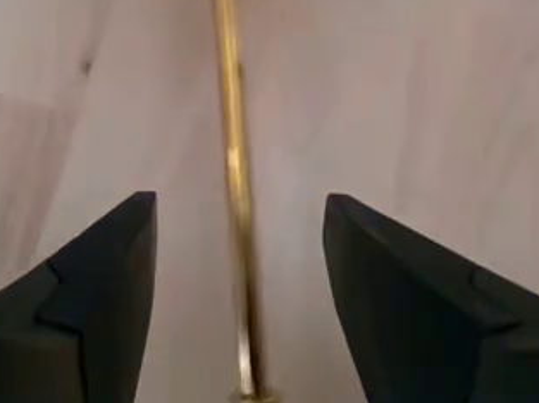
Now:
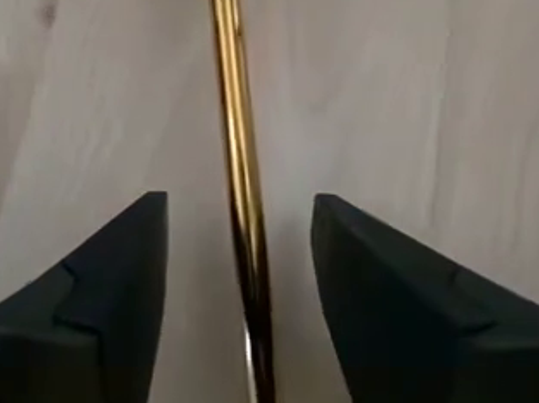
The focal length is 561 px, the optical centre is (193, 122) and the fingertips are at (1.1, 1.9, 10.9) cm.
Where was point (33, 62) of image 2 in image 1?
[74, 104]
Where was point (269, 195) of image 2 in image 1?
[261, 215]
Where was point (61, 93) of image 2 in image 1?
[95, 130]
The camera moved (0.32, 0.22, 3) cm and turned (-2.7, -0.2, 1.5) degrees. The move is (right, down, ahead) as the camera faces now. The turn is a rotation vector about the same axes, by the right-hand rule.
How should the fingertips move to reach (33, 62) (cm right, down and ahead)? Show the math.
Match in image 1: (74, 104)
Lens distortion: small
Without the rotation = (74, 104) rotated by (2.7, 0.2, -1.5) degrees = (75, 81)
Shift in x = 75 - 33 = 42 px
Pixels from centre = 75 - 193 = -118 px
Depth = (focal length * move right - pixels from centre * move ahead) / shift = (561 * 0.32 - (-118) * 3) / 42 = (179.52 - (-354)) / 42 = 533.52 / 42 = 12.7 cm
Right of the camera = (x - centre x) * depth / focal length = (33 - 193) * 12.7 / 561 = -3.6 cm
Down from the camera = (y - centre y) * depth / focal length = (62 - 122) * 12.7 / 561 = -1.4 cm
From the fingertips = (right, down, depth) - fingertips = (-3.6, -1.4, 12.7) - (1.1, 1.9, 10.9) = (-4.7, -3.3, 1.8) cm
Between the fingers? no
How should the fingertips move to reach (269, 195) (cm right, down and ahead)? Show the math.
Match in image 1: (261, 215)
Lens distortion: small
Without the rotation = (261, 215) rotated by (2.7, 0.2, -1.5) degrees = (265, 186)
Shift in y = 186 - 195 = -9 px, too small to triangulate
Depth by eye: about 12.2 cm
Right of the camera = (x - centre x) * depth / focal length = (269 - 193) * 12.2 / 561 = 1.7 cm
Down from the camera = (y - centre y) * depth / focal length = (195 - 122) * 12.2 / 561 = 1.6 cm
From the fingertips = (right, down, depth) - fingertips = (1.7, 1.6, 12.2) - (1.1, 1.9, 10.9) = (0.6, -0.3, 1.3) cm
Between the fingers? maybe
